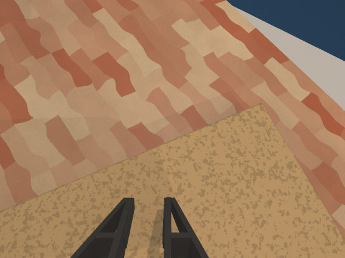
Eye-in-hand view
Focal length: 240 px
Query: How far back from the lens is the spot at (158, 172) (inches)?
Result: 4.8
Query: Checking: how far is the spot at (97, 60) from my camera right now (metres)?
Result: 0.163
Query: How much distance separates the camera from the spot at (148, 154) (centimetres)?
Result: 12.4
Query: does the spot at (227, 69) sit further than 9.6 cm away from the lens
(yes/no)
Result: yes
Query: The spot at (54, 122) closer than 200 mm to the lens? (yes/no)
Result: yes
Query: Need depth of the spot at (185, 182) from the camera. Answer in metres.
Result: 0.121
